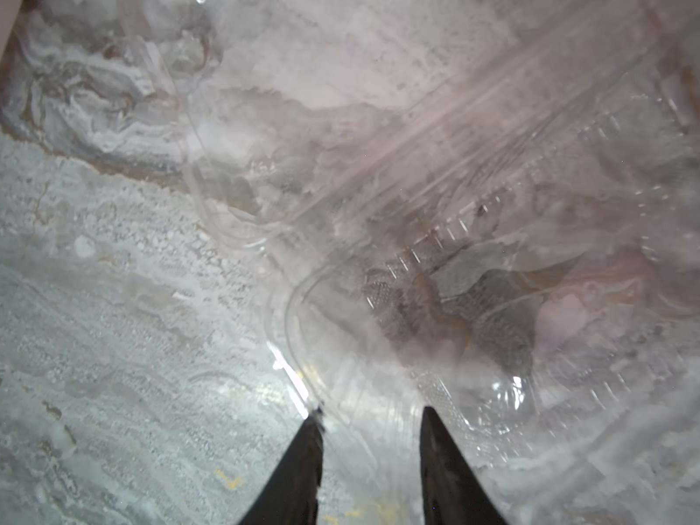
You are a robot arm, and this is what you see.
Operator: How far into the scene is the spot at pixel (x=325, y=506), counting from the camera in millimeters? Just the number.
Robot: 145
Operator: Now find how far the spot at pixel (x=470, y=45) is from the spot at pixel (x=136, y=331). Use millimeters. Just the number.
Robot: 193
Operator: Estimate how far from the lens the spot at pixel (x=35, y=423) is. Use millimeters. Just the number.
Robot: 164
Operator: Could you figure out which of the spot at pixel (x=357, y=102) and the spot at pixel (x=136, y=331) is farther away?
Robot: spot at pixel (x=136, y=331)
